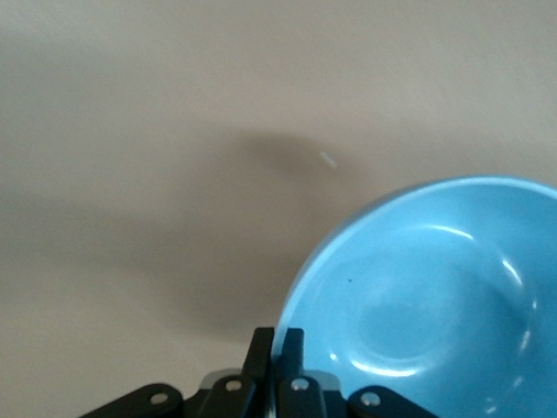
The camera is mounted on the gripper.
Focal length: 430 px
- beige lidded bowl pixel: No beige lidded bowl in view
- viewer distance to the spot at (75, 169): 24.3 cm
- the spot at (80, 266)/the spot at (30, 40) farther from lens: The spot at (80, 266)
